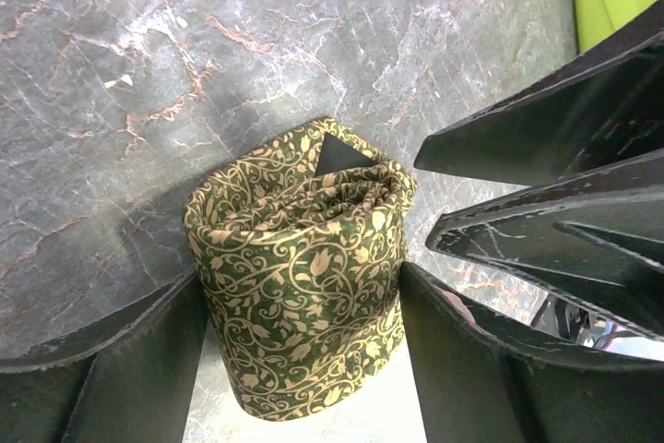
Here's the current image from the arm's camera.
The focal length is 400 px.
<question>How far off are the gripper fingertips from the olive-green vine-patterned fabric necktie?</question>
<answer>Approximately 46 millimetres</answer>
